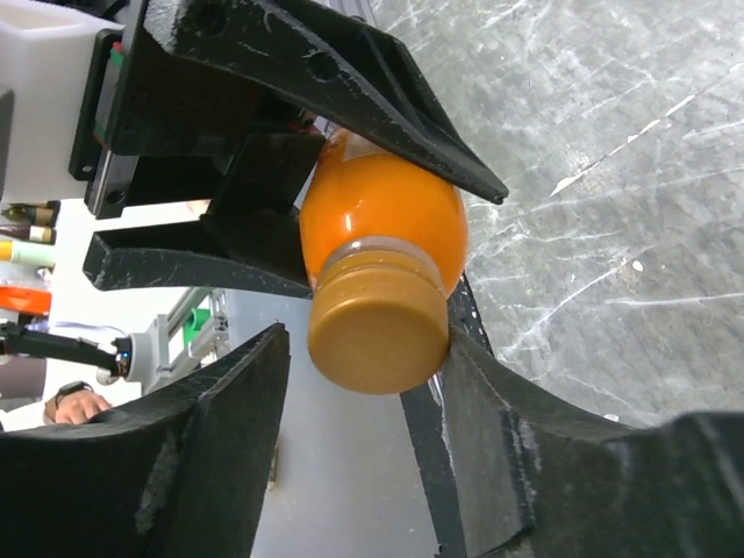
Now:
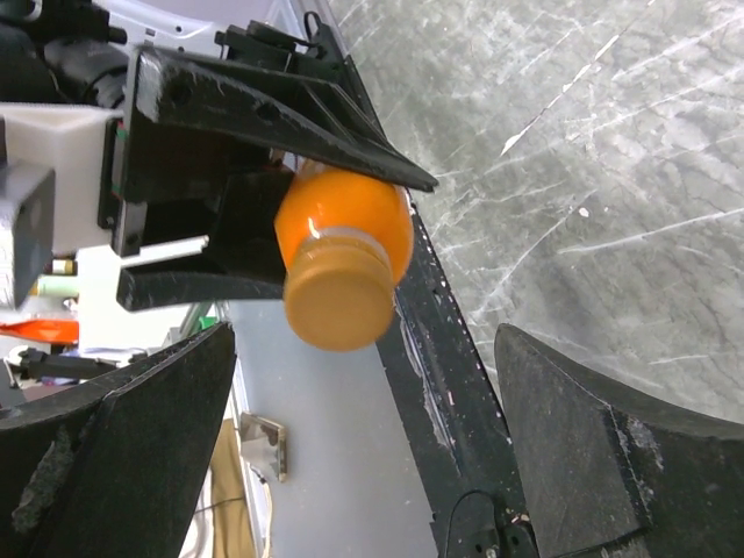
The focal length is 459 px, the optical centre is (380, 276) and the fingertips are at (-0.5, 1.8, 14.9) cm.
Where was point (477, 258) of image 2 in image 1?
[514, 294]
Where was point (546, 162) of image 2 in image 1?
[602, 209]
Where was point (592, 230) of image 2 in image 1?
[645, 286]
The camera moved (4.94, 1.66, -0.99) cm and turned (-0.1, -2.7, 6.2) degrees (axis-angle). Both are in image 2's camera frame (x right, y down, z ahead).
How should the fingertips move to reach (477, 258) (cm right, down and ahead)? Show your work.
Same point in image 1: (514, 294)
Lens distortion: small
Without the rotation = (514, 294) rotated by (0.1, 2.7, -6.2) degrees = (539, 277)
Shift in x = 539 - 477 = 62 px
Pixels from centre = 539 - 380 = 159 px
Depth = (focal length * move right - pixels from centre * move ahead) / shift = (459 * 4.94 - 159 * (-0.99)) / 62 = (2267.46 - (-157.41)) / 62 = 2424.87 / 62 = 39.1 cm
Right of the camera = (x - centre x) * depth / focal length = (477 - 380) * 39.1 / 459 = 8.3 cm
Down from the camera = (y - centre y) * depth / focal length = (258 - 276) * 39.1 / 459 = -1.5 cm
From the fingertips = (right, down, depth) - fingertips = (8.3, -1.5, 39.1) - (-0.5, 1.8, 14.9) = (8.8, -3.3, 24.2) cm
Between the fingers? no
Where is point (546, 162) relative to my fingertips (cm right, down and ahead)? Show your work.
Same point in image 1: (602, 209)
Lens distortion: small
Without the rotation = (602, 209) rotated by (0.1, 2.7, -6.2) degrees = (620, 181)
Shift in x = 620 - 546 = 74 px
Pixels from centre = 620 - 380 = 240 px
Depth = (focal length * move right - pixels from centre * move ahead) / shift = (459 * 4.94 - 240 * (-0.99)) / 74 = (2267.46 - (-237.6)) / 74 = 2505.06 / 74 = 33.9 cm
Right of the camera ≈ 12.4 cm
Down from the camera ≈ -8.5 cm
From the fingertips = (right, down, depth) - fingertips = (12.4, -8.5, 33.9) - (-0.5, 1.8, 14.9) = (12.9, -10.3, 19.0) cm
Between the fingers? no
